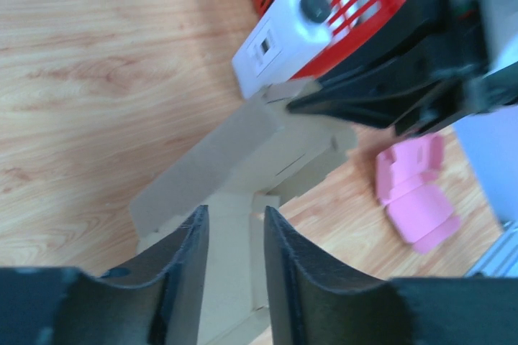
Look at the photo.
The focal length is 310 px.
1. Which side of the red basket near <359, 17> are the gripper jaws on in the image, right or left?
left
2. Considering only straight-line distance, is the white bottle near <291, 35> more than 60 centimeters from the gripper's fingertips? (Y/N)
N
3. Would a 60 centimeters advance of the gripper leave its fingertips short of the spot where they're even with the red basket near <359, 17>? (Y/N)
N
